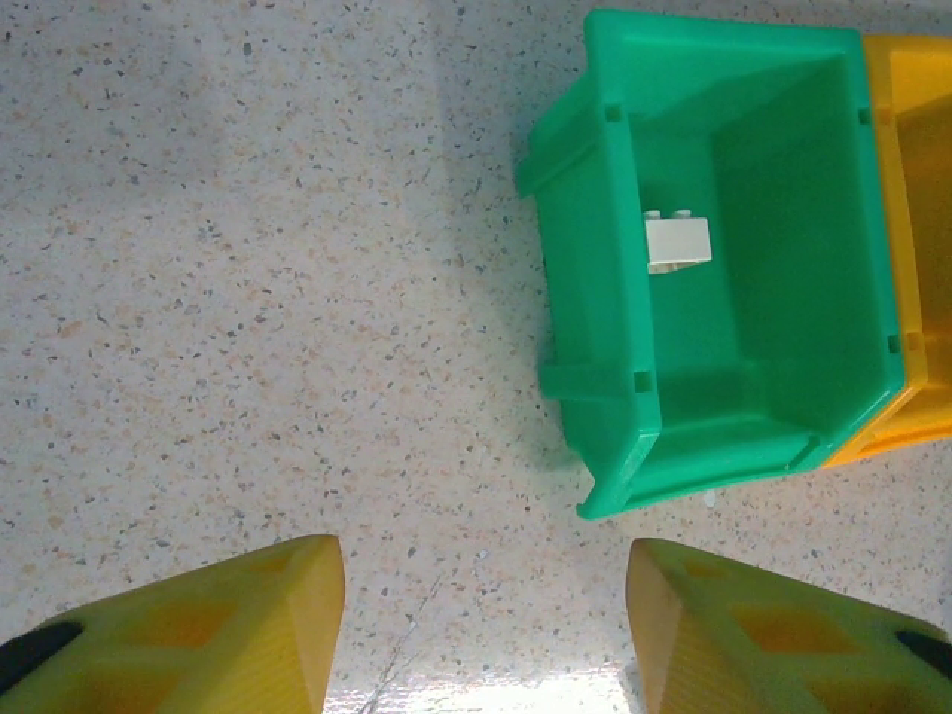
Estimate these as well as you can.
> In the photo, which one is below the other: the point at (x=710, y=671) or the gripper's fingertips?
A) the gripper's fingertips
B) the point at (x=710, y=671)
B
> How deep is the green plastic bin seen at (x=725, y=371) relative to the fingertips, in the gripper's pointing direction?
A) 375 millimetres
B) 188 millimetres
B
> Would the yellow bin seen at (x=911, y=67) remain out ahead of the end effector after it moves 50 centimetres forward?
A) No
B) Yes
A
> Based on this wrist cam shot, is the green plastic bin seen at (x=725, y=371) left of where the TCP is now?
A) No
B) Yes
A
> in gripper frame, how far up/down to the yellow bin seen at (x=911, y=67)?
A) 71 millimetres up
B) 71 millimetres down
A
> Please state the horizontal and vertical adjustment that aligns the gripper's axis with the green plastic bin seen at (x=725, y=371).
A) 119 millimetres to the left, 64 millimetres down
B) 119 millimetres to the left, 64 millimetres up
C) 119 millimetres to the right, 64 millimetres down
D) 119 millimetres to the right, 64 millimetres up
C
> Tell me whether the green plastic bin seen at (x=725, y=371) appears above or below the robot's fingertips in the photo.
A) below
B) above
B
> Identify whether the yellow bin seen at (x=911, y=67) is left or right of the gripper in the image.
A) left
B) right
B
